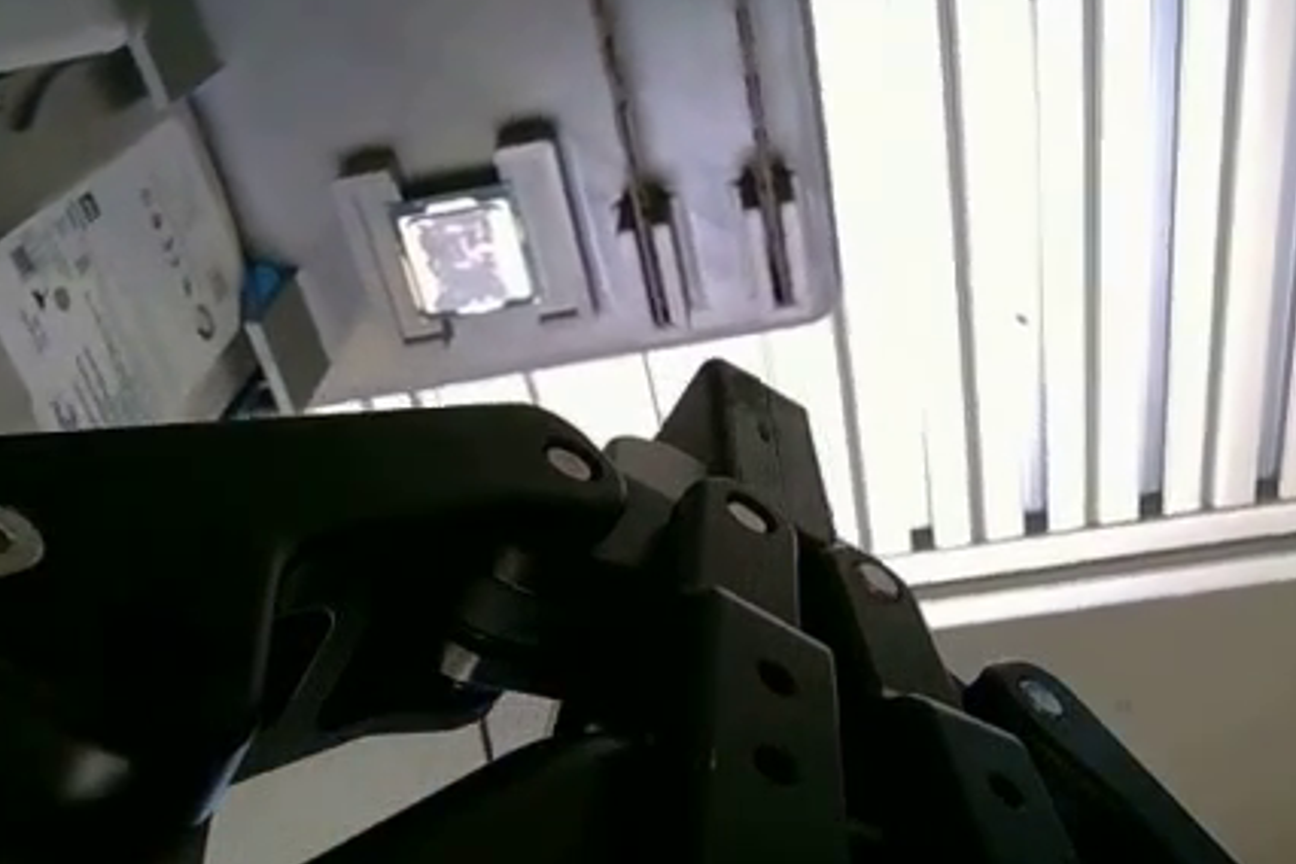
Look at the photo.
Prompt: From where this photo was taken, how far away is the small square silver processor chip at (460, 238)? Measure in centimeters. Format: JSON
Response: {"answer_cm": 34.7}

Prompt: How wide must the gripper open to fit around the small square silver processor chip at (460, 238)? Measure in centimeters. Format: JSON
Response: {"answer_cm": 3.5}

